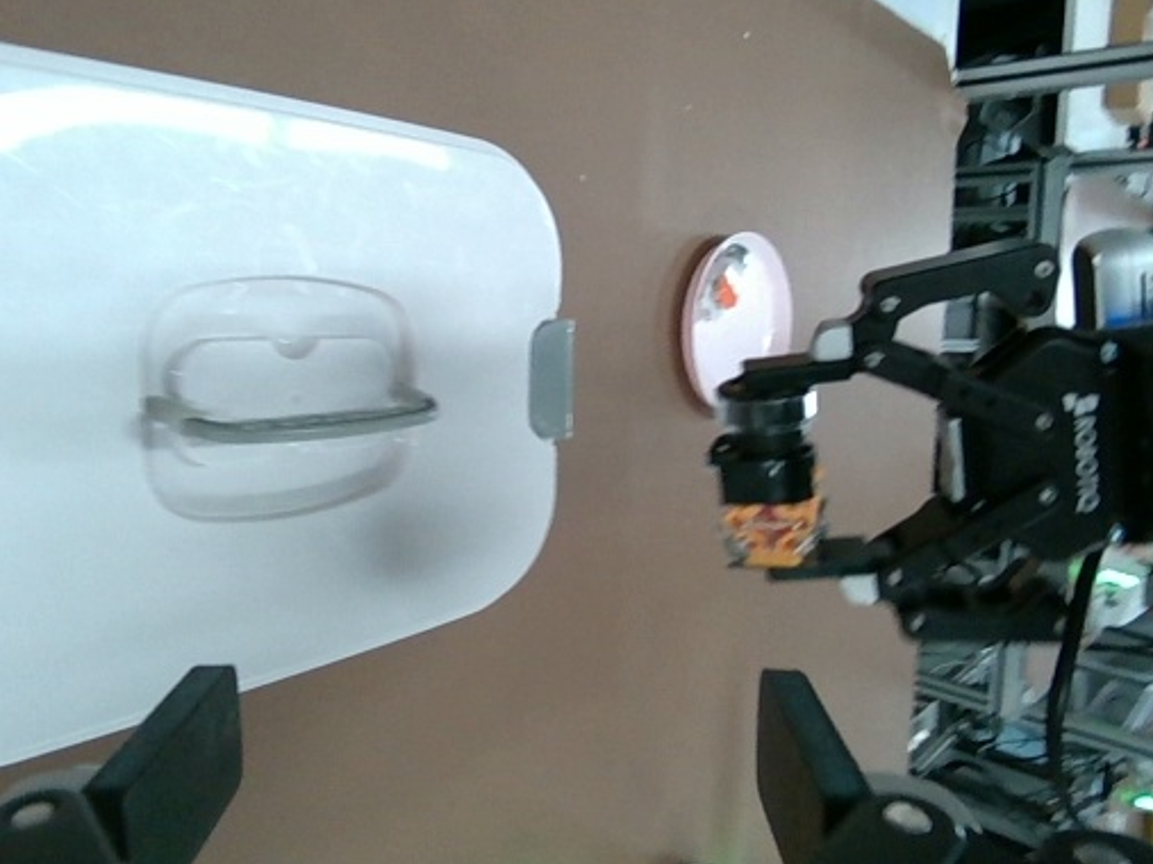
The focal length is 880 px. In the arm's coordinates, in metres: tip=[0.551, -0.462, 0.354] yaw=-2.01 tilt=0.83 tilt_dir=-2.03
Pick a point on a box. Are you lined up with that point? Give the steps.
Box: at (23, 578)
Spot straight below the gripper: (83, 533)
Offset right in the picture ≈ -0.020 m
Offset up in the picture ≈ -0.012 m
Picture right, in the arm's axes = (cos(yaw), sin(yaw)) = (cos(-2.01), sin(-2.01)) = (-0.425, -0.905)
Picture up, in the arm's axes = (-sin(yaw), cos(yaw)) = (0.905, -0.425)
Move = offset right × picture right + offset up × picture up = -0.020 × (-0.425, -0.905) + (-0.012) × (0.905, -0.425) = (-0.002, 0.023) m
New position = tip + move = (0.551, -0.462) + (-0.002, 0.023) = (0.549, -0.439) m
Distance to move = √((-0.002)² + 0.023²) = 0.023 m
Lined up (within 0.02 m)? 0.023 ≥ 0.02, so no
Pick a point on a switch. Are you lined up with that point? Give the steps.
Switch: at (765, 501)
Spot straight below the gripper: (83, 533)
Offset right in the picture ≈ 0.169 m
Offset up in the picture ≈ 0.003 m
Picture right, in the arm's axes = (cos(yaw), sin(yaw)) = (cos(-2.01), sin(-2.01)) = (-0.425, -0.905)
Picture up, in the arm's axes = (-sin(yaw), cos(yaw)) = (0.905, -0.425)
Move = offset right × picture right + offset up × picture up = 0.169 × (-0.425, -0.905) + 0.003 × (0.905, -0.425) = (-0.069, -0.154) m
New position = tip + move = (0.551, -0.462) + (-0.069, -0.154) = (0.482, -0.616) m
Distance to move = √((-0.069)² + (-0.154)²) = 0.169 m
Lined up (within 0.02 m)? 0.169 ≥ 0.02, so no
